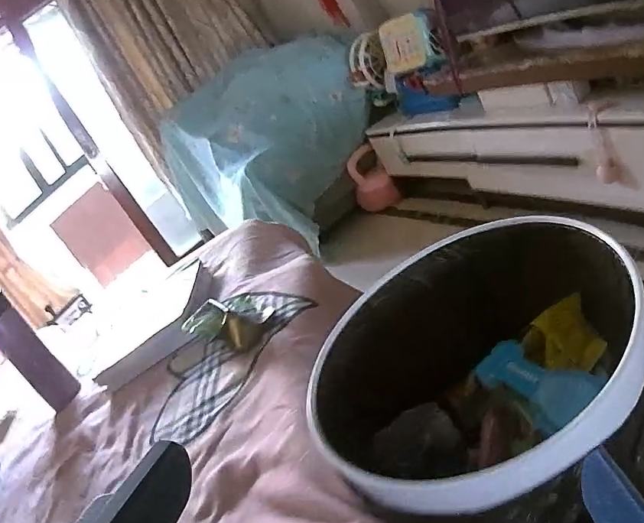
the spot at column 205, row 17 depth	2.36 m
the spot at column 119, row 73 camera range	2.22 m
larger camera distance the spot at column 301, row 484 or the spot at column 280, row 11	the spot at column 280, row 11
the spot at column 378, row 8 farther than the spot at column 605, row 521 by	1.64 m
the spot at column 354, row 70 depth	1.67 m
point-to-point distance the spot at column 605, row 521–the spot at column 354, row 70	1.77 m
